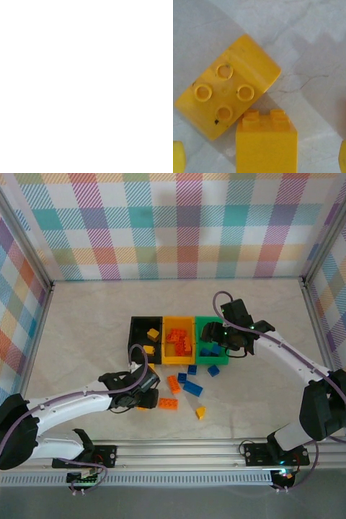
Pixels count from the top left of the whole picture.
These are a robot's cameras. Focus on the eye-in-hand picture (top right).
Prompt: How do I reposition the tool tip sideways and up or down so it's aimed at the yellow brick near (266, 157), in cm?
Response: right by 0.2 cm and down by 0.9 cm

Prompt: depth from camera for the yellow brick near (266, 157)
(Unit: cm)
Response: approximately 10.1 cm

